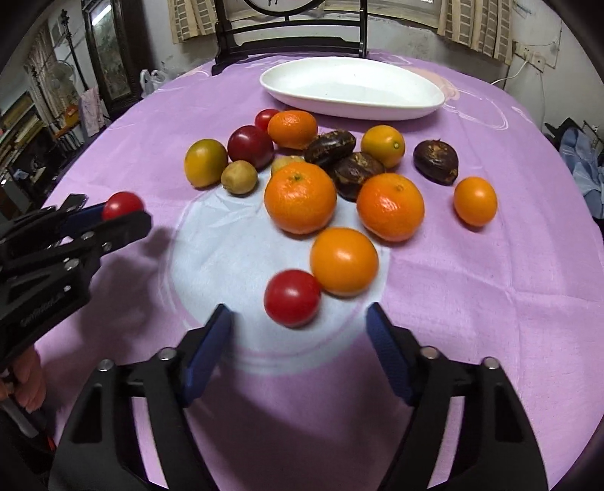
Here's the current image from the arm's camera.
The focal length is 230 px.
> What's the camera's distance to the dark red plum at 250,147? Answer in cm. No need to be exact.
Its depth is about 17 centimetres.
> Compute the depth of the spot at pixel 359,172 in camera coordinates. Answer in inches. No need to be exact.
6 inches, roughly.
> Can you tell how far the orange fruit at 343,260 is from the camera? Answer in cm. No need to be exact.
Approximately 11 centimetres.
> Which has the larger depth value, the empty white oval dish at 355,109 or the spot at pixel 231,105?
The spot at pixel 231,105 is farther.
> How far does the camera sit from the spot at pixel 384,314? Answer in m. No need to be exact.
Looks like 0.10 metres.
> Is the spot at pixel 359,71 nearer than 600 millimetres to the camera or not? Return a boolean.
True
